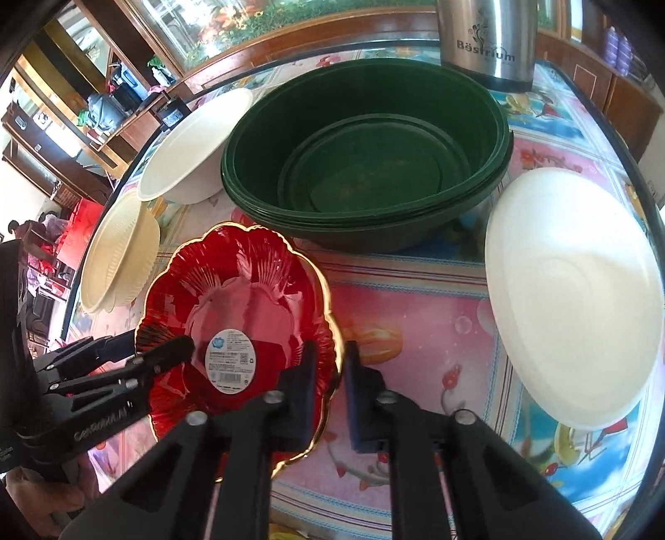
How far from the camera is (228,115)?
8.77 inches

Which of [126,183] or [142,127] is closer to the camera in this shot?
[126,183]

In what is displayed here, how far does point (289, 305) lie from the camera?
14.9cm

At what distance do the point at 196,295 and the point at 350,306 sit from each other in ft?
0.375

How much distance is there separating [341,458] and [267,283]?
0.113m

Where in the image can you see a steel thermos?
(486, 41)

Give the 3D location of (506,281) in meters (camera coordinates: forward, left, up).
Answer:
(0.081, -0.067, 0.000)

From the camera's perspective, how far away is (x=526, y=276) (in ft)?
0.365

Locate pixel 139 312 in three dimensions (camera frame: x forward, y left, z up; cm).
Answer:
(20.2, 18.9, -3.0)

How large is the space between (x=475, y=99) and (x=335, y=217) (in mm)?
130

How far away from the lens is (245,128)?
0.484ft

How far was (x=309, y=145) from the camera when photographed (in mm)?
197

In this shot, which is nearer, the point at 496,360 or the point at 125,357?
the point at 496,360

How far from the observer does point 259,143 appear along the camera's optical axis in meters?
0.161

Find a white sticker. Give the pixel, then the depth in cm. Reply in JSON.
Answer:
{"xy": [231, 362], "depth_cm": 14.9}

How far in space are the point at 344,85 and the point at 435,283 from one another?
0.172 metres

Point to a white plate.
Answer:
(577, 299)

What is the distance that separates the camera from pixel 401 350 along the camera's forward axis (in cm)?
12.7

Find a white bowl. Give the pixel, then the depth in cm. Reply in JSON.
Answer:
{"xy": [195, 146], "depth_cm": 24.0}

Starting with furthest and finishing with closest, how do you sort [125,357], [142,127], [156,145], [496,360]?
1. [142,127]
2. [156,145]
3. [125,357]
4. [496,360]

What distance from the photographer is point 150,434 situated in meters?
0.150
